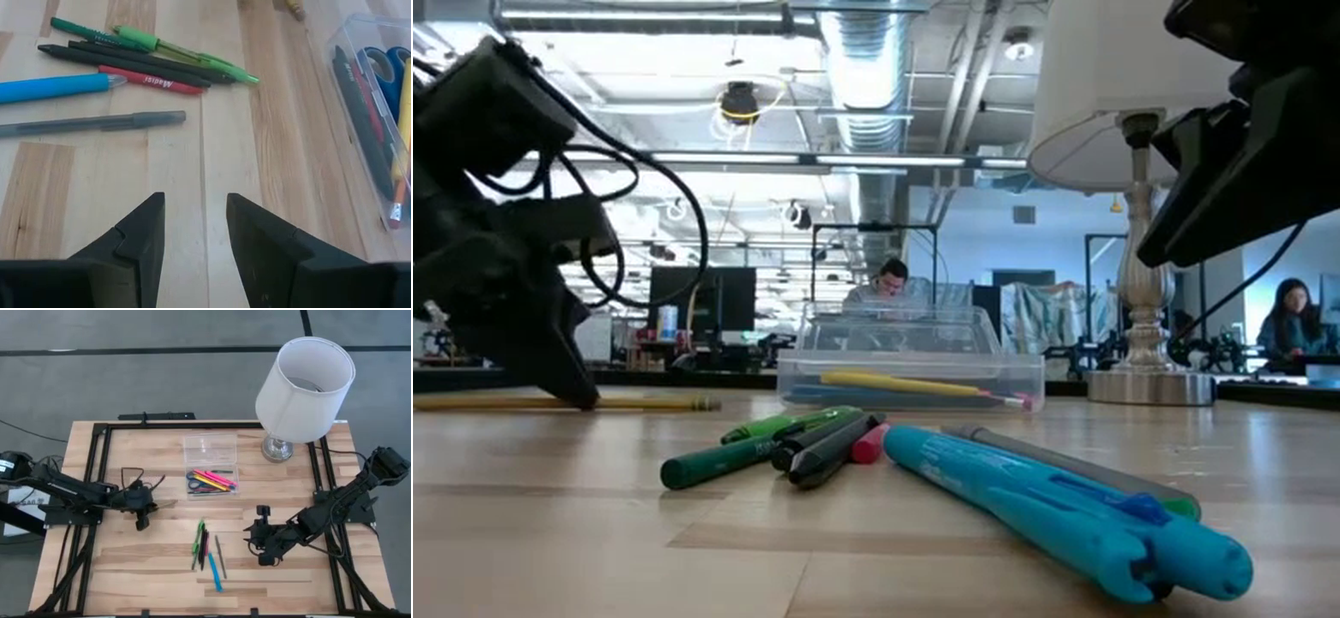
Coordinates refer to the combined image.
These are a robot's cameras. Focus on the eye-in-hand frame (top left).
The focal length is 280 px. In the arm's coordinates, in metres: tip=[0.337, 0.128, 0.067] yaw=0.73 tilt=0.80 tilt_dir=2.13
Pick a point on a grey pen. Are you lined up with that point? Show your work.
Grey pen: at (76, 125)
Where the gripper would land if lowered vertically: (165, 233)
Error right in the picture ≈ -0.069 m
Error up in the picture ≈ 0.076 m
Picture right, in the arm's axes = (cos(yaw), sin(yaw)) = (cos(0.73), sin(0.73)) = (0.745, 0.667)
Picture up, in the arm's axes = (-sin(yaw), cos(yaw)) = (-0.667, 0.745)
Move = error right · picture right + error up · picture up = -0.069 · (0.745, 0.667) + 0.076 · (-0.667, 0.745) = (-0.102, 0.011) m
New position = tip + move = (0.337, 0.128) + (-0.102, 0.011) = (0.235, 0.139) m
Distance to move = √((-0.102)² + 0.011²) = 0.103 m
Lined up (within 0.02 m)? 0.103 ≥ 0.02, so no
